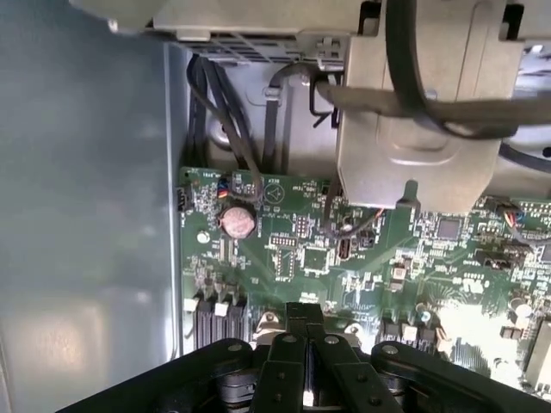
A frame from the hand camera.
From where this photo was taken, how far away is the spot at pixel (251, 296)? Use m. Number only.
0.225
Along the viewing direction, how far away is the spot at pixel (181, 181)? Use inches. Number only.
8.3
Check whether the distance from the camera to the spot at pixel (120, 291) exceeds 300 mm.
no
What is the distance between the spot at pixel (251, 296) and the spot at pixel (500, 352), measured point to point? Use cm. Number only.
16.0
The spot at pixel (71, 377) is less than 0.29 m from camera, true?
yes
